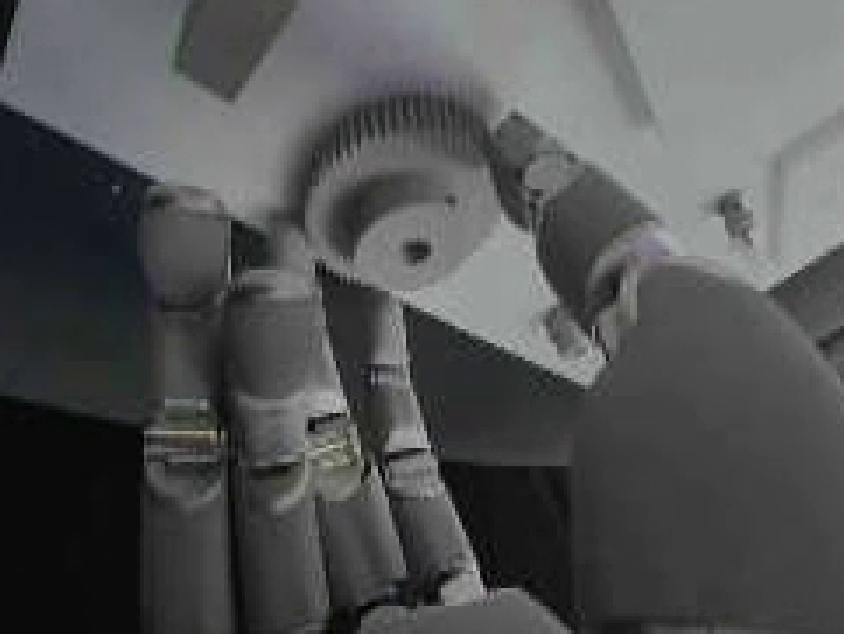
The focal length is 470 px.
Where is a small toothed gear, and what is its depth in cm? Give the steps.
Location: (397, 194)
Edges: (382, 103), (415, 289)
Size in the image = √((415 − 382)² + (289 − 103)²) = 189 px
True size ≈ 4.8 cm
Distance from the camera = focal length × true size / size in the image = 470 × 4.8 / 189 = 11.9 cm
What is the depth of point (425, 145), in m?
0.111
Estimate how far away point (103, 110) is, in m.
0.083
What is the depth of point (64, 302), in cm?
12.9
